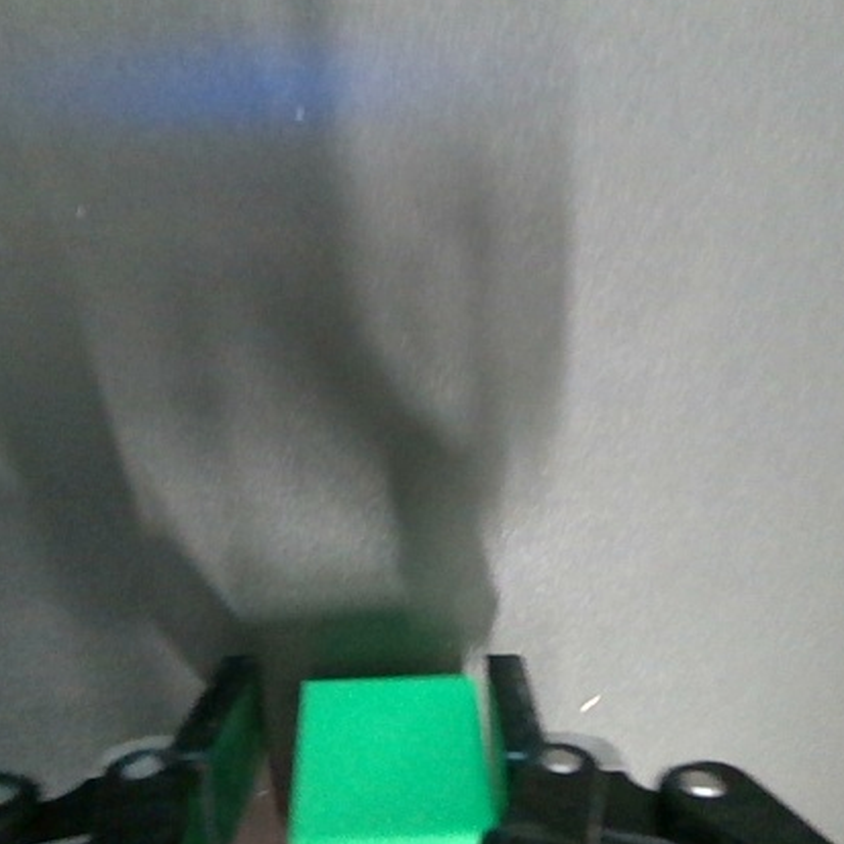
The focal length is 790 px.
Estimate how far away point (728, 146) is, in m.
0.119
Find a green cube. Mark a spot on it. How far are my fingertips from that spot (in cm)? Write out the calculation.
Where the fingertips would meet: pixel (373, 733), depth ≈ 16.4 cm
Green cube: pixel (391, 812), depth ≈ 12.6 cm
Ahead = object depth - fingertip depth = 12.6 - 16.4 = -3.8 cm
Right of the fingertips ≈ 0.5 cm
Down from the fingertips ≈ -0.2 cm
Total distance = √(ahead² + right² + down²) = √((-3.8)² + 0.5² + (-0.2)²) = 3.8 cm
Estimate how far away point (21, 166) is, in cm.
10.8
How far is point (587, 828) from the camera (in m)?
0.099
